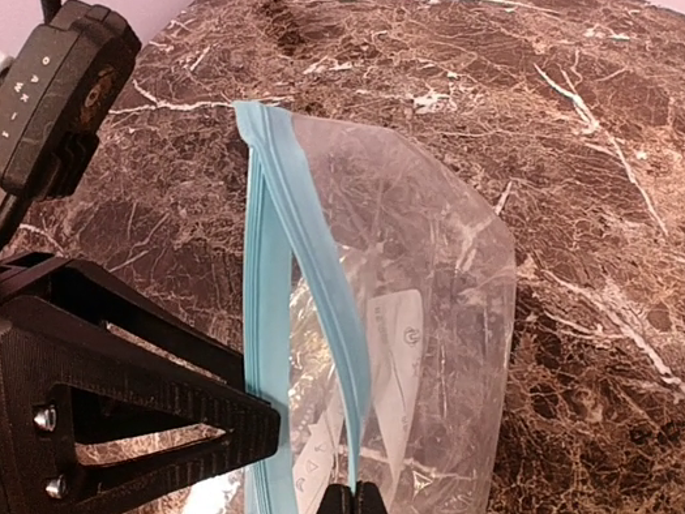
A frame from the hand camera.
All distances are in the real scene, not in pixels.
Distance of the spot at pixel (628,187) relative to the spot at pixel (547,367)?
13.3 centimeters.
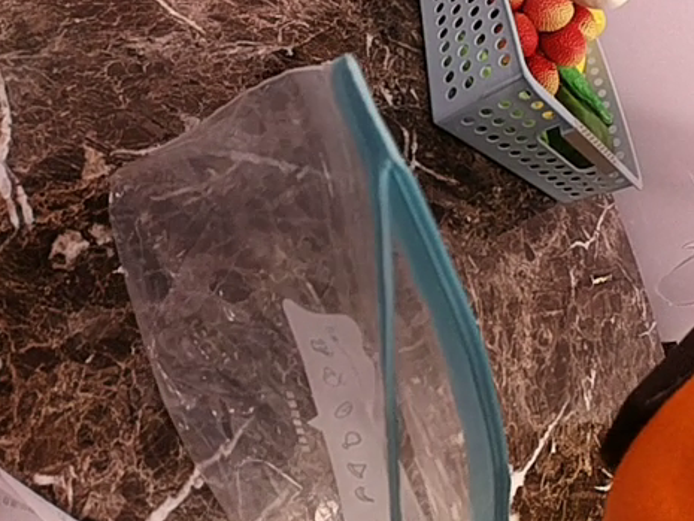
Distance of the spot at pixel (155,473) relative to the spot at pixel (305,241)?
11.9 centimeters.
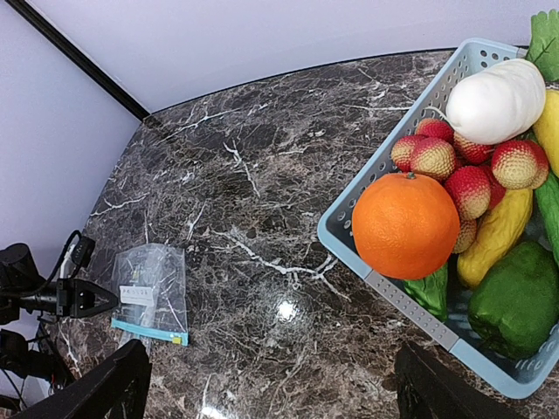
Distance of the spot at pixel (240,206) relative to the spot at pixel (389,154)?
23.6 centimeters.
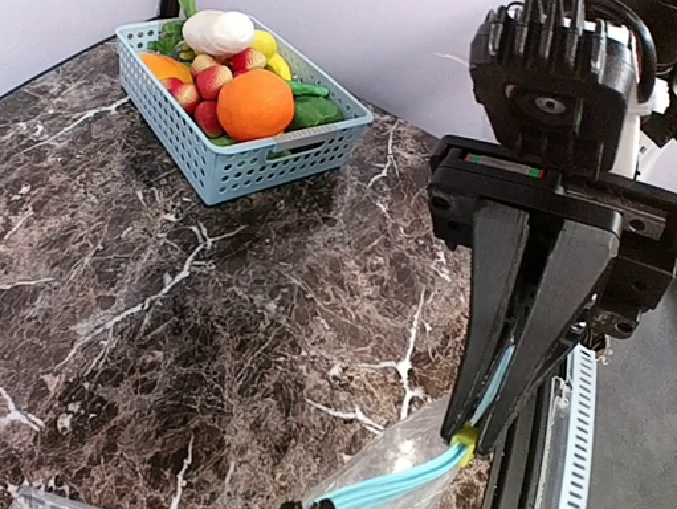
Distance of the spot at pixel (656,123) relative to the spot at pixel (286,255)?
33.9 centimeters.
